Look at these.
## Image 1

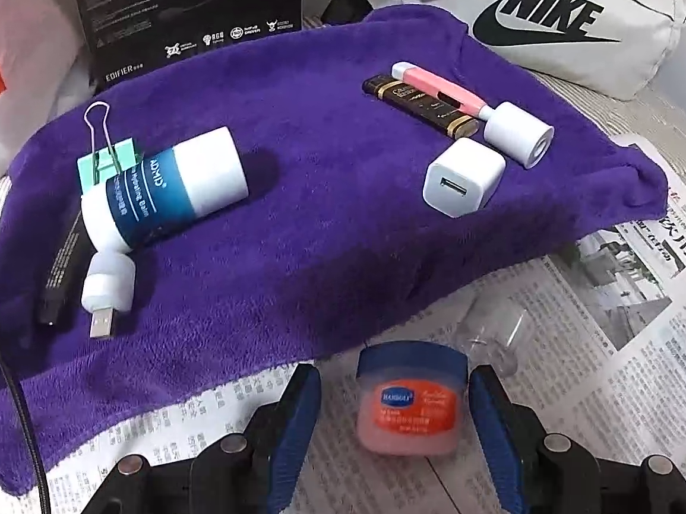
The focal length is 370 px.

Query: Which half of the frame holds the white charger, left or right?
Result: Right
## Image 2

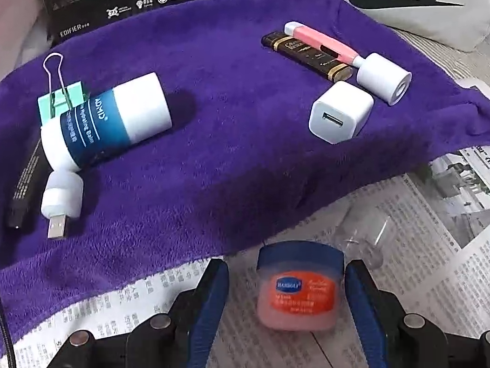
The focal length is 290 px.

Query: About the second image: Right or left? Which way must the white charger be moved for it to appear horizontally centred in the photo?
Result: Left
